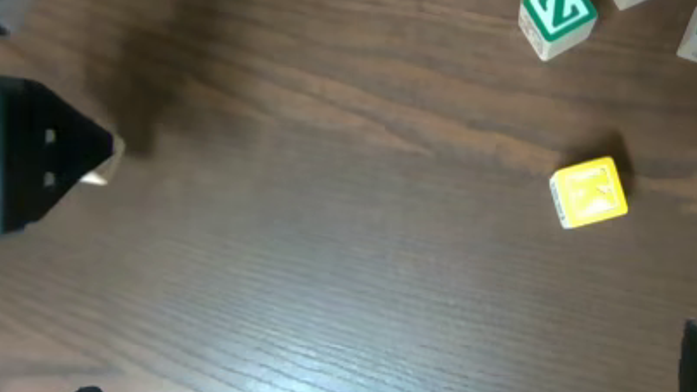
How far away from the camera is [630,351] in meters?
0.296

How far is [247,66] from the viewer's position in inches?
14.41

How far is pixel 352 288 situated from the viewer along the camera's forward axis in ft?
1.107

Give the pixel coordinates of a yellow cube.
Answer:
(588, 191)

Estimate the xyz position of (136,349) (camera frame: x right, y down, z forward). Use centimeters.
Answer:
(-13.7, 10.0, 36.9)

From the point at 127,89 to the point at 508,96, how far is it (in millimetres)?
249

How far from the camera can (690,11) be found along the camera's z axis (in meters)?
0.304

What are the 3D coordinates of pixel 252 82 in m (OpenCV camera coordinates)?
(-0.060, -0.072, 0.364)

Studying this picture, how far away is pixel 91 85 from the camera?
0.393 meters

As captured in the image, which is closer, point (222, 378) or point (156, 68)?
point (222, 378)

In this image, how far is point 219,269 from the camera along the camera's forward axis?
35.9 centimetres

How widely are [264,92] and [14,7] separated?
0.470ft

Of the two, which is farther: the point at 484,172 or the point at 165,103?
the point at 165,103

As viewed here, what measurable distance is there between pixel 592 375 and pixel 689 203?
0.108m

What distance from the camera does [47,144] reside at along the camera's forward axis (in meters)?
0.280

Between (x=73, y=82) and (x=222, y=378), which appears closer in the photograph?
(x=222, y=378)

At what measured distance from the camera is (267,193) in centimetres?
35.6

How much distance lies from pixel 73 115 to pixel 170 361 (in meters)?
0.165
